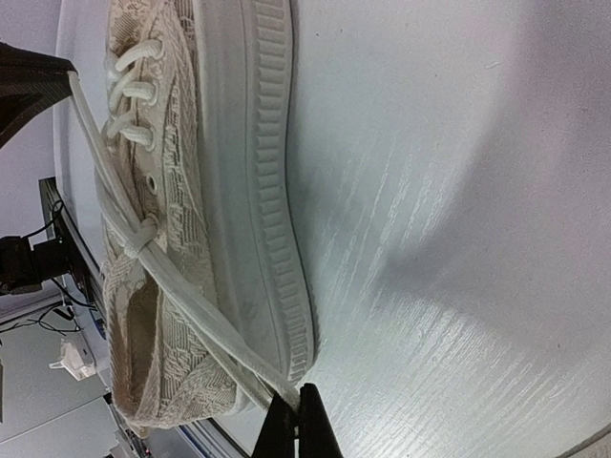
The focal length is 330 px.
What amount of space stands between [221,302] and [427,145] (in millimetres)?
87

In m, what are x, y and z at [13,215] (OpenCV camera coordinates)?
(-0.591, -0.030, 0.506)

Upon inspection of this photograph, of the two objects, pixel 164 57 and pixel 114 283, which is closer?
pixel 164 57

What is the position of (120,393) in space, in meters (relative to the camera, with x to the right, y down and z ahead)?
(-0.081, 0.074, 0.122)

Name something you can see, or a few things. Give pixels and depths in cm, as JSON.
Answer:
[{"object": "crossing knot", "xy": [139, 239], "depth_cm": 9.7}]

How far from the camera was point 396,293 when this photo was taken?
4.58 inches

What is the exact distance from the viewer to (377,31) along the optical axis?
94 millimetres

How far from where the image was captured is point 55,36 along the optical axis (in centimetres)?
39.1

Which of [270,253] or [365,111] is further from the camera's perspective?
[270,253]

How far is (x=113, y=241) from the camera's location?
11.6 cm

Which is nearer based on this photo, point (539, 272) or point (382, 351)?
point (539, 272)

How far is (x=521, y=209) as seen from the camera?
81mm

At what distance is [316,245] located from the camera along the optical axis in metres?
0.136

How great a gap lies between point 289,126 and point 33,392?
5.790 ft

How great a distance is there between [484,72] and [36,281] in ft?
1.888

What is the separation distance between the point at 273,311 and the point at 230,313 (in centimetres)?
2.2

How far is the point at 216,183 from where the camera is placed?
0.341 ft

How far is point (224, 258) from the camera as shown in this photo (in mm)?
111
